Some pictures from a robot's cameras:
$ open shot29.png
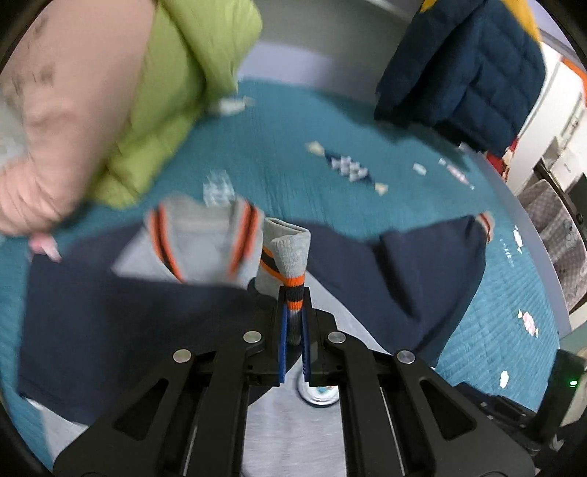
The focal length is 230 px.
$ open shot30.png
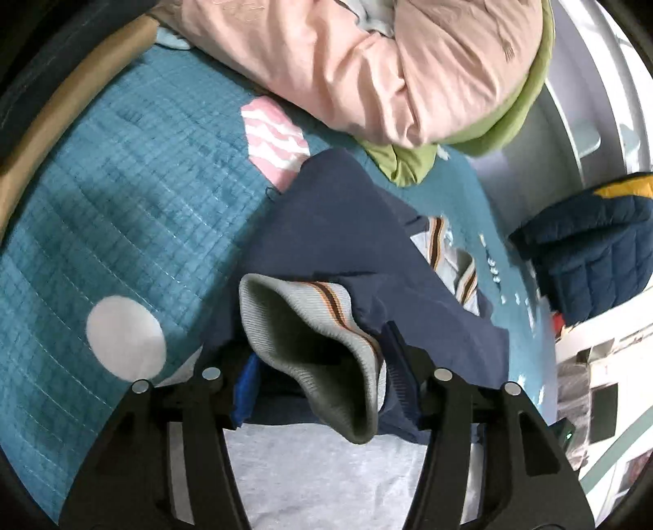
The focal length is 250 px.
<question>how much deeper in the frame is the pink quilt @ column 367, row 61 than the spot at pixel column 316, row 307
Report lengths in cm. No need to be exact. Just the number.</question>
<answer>3</answer>
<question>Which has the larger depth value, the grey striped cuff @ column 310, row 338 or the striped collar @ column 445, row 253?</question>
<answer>striped collar</answer>
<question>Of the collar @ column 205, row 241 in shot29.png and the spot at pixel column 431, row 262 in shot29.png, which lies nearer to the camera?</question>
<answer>collar @ column 205, row 241 in shot29.png</answer>
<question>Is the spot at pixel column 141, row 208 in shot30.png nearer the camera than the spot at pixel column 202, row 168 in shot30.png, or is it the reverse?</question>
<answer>spot at pixel column 141, row 208 in shot30.png</answer>
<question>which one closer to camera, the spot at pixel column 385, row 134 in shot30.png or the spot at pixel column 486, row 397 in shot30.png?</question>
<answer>spot at pixel column 486, row 397 in shot30.png</answer>
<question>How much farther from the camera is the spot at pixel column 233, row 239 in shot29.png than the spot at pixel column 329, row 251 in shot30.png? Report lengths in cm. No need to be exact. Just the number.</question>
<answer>7</answer>
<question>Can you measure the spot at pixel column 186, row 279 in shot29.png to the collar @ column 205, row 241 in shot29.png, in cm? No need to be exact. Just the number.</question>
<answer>4</answer>
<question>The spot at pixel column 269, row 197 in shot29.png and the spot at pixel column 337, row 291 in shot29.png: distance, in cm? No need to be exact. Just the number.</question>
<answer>14</answer>
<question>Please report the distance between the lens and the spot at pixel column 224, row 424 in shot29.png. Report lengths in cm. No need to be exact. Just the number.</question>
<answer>4</answer>
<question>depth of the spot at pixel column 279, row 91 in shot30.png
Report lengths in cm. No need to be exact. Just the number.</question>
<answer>16</answer>
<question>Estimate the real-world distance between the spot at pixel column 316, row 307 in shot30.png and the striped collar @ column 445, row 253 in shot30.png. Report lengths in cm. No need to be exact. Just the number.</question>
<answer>23</answer>
